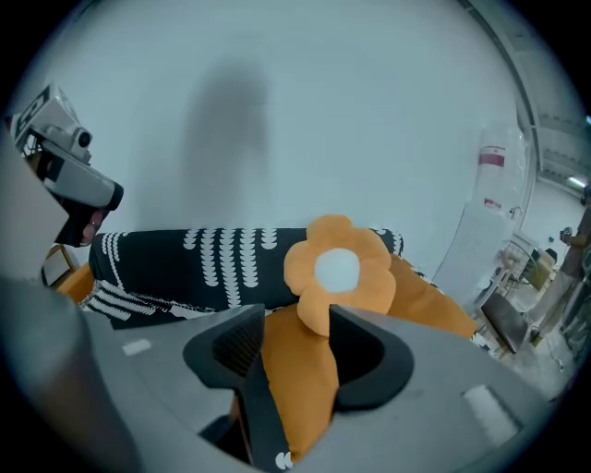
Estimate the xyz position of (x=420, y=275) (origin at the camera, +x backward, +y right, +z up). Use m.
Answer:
(-0.387, 0.447, -0.140)

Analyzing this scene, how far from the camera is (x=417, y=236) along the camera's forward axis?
1.738ft

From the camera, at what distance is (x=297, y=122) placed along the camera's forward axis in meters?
0.324

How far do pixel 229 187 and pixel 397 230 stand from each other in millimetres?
649

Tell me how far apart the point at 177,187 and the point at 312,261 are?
48.9cm

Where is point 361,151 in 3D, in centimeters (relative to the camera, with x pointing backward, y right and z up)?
(-36.9, 20.6, 26.7)

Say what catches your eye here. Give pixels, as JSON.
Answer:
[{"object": "orange cushion", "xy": [435, 305]}]

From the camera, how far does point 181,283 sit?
0.406 metres

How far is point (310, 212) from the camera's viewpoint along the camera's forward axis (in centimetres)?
44.3

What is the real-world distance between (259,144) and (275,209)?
0.648ft

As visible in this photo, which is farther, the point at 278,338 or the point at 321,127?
the point at 321,127

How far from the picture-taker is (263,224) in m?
0.445

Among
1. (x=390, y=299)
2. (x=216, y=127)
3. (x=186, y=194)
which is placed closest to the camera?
(x=390, y=299)

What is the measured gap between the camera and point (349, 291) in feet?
1.027

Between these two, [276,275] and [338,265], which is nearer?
[338,265]

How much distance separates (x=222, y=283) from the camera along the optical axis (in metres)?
0.413

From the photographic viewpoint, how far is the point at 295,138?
344mm

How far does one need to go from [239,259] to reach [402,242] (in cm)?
57.9
